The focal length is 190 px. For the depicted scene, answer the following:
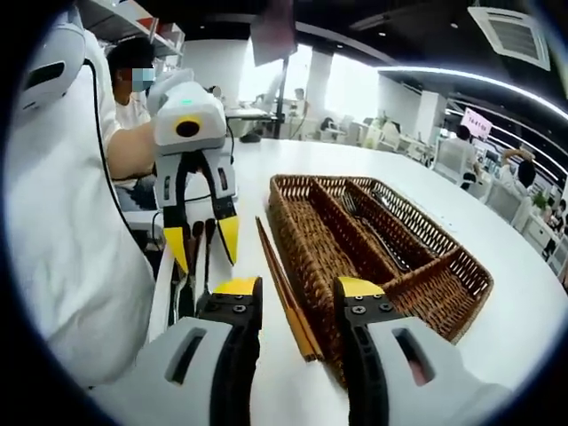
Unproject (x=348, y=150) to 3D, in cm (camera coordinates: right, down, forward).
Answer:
(27.2, -24.5, 87.7)

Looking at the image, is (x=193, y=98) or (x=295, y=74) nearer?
(x=193, y=98)

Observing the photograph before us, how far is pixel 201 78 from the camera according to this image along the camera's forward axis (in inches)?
113.63

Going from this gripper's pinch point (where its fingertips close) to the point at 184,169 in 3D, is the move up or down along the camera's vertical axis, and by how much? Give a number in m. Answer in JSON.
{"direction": "up", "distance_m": 0.088}

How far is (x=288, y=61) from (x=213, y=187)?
3.324 feet

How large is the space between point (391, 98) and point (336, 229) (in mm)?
5189

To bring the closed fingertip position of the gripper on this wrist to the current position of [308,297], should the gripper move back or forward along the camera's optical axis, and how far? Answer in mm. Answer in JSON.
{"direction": "forward", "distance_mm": 54}

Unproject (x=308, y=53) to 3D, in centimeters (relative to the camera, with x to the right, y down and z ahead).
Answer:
(32.4, -308.4, 307.9)

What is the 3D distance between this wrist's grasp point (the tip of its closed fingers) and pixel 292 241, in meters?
0.093

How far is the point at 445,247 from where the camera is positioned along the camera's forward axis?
0.234 meters

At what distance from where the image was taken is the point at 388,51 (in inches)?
104.32

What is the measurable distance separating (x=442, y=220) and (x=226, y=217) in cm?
49.9

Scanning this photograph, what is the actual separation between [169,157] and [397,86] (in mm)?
5476

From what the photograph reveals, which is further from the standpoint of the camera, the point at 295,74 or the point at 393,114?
the point at 393,114

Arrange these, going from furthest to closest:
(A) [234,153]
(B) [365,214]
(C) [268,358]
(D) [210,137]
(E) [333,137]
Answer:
(E) [333,137]
(A) [234,153]
(B) [365,214]
(D) [210,137]
(C) [268,358]

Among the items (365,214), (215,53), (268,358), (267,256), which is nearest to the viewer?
(268,358)

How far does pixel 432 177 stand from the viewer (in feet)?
2.429

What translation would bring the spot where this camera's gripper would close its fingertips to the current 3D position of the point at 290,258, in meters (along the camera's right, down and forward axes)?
(-0.014, 0.017, 0.098)

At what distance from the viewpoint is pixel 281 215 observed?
0.851 ft

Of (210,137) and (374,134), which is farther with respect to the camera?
(374,134)

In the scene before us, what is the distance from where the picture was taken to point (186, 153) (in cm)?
17.8

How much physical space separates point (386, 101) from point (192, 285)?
5252 millimetres

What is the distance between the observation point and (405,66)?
2.790m

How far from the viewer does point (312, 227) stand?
11.70 inches

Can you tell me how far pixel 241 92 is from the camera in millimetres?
3243

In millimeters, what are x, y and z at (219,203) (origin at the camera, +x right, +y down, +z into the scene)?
(-75, 3, 183)

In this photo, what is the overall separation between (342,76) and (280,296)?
460.8cm
